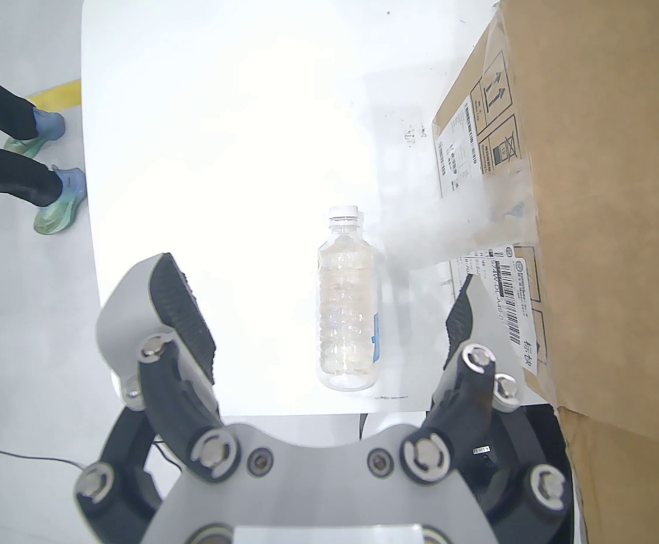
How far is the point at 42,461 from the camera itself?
1082mm

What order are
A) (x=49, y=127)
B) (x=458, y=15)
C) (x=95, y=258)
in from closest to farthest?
(x=458, y=15), (x=95, y=258), (x=49, y=127)

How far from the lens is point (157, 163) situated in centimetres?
32.7

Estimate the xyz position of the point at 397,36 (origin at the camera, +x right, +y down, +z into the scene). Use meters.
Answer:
(0.075, -0.259, 0.293)

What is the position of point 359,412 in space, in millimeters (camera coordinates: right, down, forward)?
(36, 165, 335)

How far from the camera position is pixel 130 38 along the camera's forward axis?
1.030 ft

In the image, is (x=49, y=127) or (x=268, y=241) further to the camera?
(x=49, y=127)

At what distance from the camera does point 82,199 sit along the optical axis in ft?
3.28

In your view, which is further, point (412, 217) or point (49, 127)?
point (49, 127)

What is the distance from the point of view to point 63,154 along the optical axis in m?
0.98

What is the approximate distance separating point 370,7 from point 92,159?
38.2 centimetres

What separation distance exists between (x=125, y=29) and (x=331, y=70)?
271 mm

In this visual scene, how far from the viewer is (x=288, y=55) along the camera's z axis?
30.4 centimetres

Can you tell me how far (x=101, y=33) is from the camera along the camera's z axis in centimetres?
31.6

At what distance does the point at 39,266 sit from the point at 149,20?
47.87 inches

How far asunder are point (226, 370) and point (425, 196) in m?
0.31

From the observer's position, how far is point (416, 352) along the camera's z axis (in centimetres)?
32.5

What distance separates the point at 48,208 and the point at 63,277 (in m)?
0.27

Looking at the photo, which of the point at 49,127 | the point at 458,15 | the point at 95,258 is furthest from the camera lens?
the point at 49,127

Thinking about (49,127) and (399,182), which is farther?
(49,127)

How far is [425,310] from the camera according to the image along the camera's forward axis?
1.052 feet

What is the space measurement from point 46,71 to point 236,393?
150.7cm

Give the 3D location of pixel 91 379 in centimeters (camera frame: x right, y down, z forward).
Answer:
(-93.7, 42.5, 105.1)
